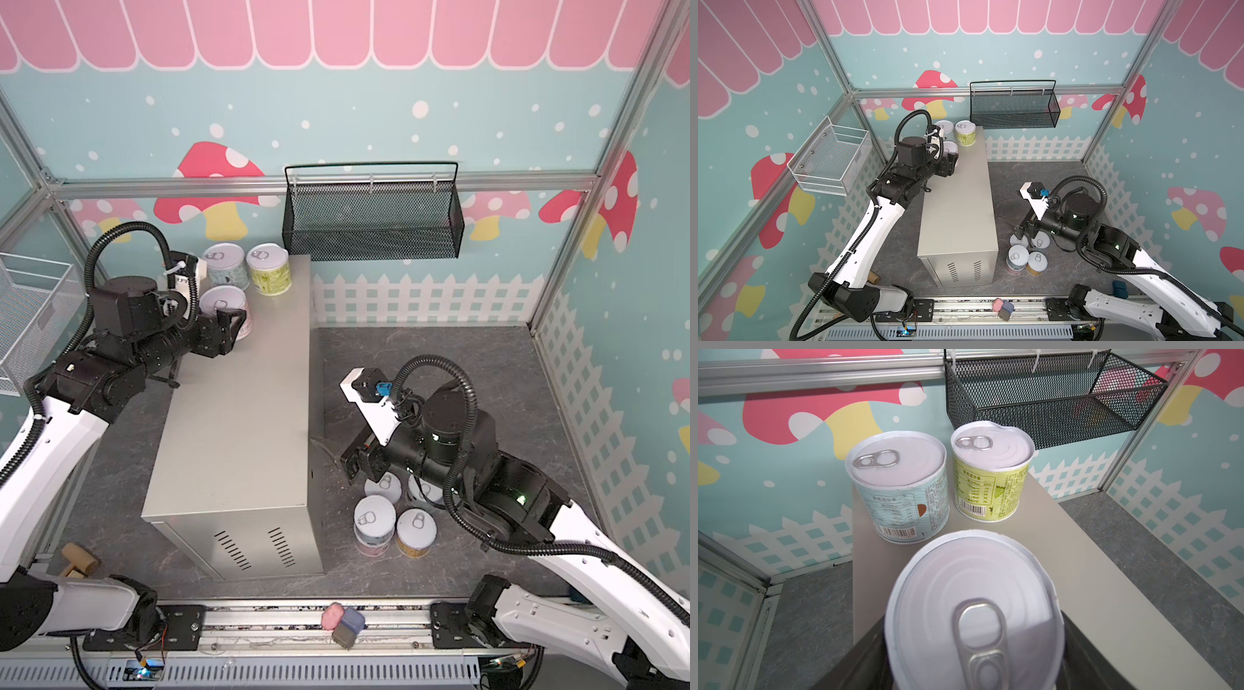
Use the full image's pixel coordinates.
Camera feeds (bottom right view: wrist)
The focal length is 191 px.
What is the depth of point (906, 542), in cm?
17.0
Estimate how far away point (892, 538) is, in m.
0.168
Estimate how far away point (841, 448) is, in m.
0.385
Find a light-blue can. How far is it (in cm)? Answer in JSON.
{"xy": [901, 490], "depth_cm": 13.0}
